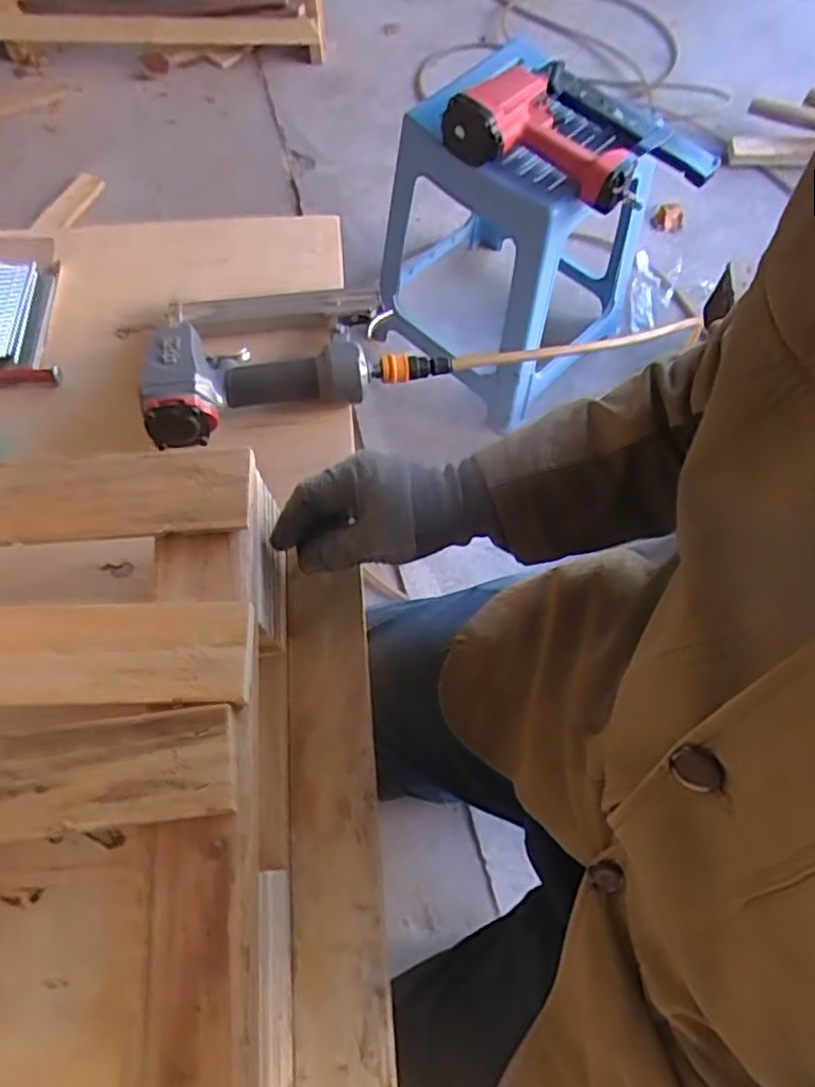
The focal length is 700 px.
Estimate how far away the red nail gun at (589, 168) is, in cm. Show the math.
Opposite edges: (455, 95), (704, 184)
Physical span ~ 37.3 cm
Span in pixels = sqrt((704 - 455)**2 + (184 - 95)**2) = 264 px
Distance = focal length * physical span / span in pixels = 700 * 37.3 / 264 = 98.9 cm
